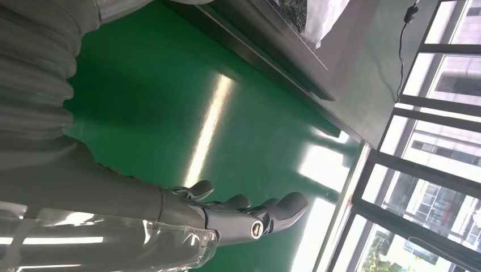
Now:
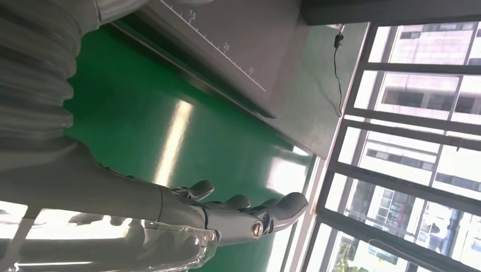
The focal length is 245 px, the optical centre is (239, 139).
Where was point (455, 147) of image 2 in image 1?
out of view
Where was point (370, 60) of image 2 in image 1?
[427, 41]
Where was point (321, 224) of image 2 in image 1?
[356, 215]
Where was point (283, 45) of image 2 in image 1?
[351, 18]
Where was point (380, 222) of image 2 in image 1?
[420, 219]
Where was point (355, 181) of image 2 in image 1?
[397, 173]
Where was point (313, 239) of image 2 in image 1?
[346, 229]
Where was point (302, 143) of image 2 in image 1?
[354, 129]
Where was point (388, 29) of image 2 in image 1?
[453, 4]
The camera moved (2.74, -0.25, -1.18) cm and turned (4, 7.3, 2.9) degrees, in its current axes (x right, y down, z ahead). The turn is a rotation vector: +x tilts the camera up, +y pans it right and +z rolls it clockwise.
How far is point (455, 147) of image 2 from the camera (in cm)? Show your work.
Match in image 1: out of view, so can't triangulate
Depth ≈ 194.3 cm
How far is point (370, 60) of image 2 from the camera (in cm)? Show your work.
Match in image 1: (427, 41)
Lens distortion: small
Without the rotation = (427, 41) rotated by (-4, -7.3, -2.9) degrees = (374, 60)
Disparity in x = 374 - 370 = 4 px, too small to triangulate
Depth ≈ 256.4 cm
